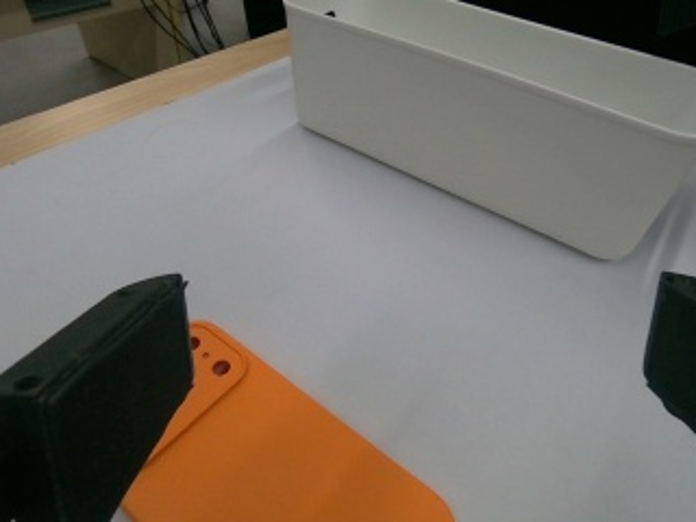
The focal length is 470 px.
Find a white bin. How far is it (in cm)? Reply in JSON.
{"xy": [557, 125], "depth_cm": 25.3}
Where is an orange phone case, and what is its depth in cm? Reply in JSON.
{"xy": [257, 460], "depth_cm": 18.3}
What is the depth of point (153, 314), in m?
0.07
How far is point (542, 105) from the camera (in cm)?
25.3
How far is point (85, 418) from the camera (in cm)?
6.1
